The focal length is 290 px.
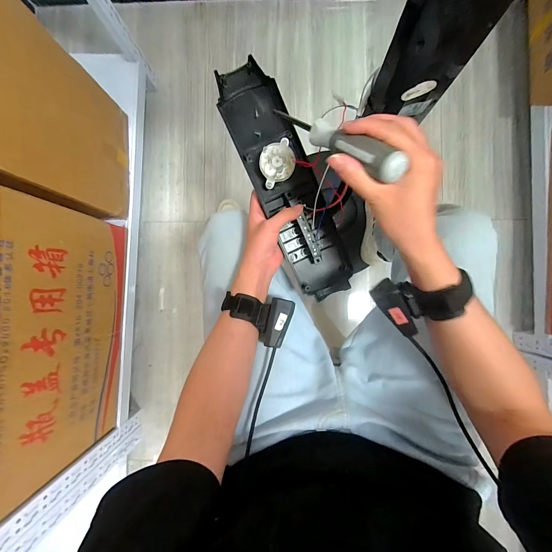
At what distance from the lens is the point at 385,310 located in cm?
33.7

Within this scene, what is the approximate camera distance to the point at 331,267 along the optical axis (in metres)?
0.476

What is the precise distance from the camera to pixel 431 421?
0.394m

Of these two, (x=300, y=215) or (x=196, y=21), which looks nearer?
(x=300, y=215)

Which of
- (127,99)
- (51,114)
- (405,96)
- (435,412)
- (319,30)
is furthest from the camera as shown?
(319,30)

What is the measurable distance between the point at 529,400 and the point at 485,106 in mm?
1188

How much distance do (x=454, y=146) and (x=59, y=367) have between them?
1.353 m

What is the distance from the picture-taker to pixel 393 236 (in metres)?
0.285

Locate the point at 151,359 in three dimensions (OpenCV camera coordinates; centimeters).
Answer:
(-42.0, 28.2, 99.6)

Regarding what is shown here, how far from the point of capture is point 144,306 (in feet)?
3.306

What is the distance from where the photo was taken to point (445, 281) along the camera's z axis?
0.958ft

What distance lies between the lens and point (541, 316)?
85.8cm

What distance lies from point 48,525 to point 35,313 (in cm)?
45.8

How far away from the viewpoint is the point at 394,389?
42.4 centimetres

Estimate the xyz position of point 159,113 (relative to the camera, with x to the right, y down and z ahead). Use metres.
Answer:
(-0.412, -0.578, 1.046)

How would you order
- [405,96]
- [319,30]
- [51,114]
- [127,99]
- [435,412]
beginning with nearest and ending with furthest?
[405,96], [435,412], [51,114], [127,99], [319,30]

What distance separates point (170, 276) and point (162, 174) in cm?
35.9

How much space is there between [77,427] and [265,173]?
2.376ft

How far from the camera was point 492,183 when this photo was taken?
1.011 meters

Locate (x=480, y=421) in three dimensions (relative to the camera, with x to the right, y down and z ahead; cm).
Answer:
(22.5, 16.0, 32.4)

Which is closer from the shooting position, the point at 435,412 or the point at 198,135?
the point at 435,412

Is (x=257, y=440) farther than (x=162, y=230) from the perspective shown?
No

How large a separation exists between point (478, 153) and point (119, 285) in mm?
1271
